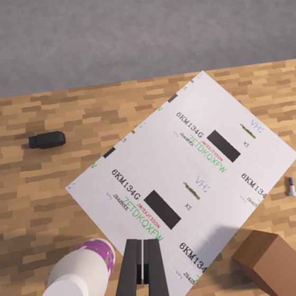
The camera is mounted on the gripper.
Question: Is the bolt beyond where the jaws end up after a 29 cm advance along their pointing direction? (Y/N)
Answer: N.

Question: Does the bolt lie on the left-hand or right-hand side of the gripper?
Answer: right

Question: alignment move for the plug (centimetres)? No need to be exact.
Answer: 13 to the left, then 2 up

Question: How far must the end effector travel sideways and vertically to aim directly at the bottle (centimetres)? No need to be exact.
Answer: 5 to the left, then 6 down

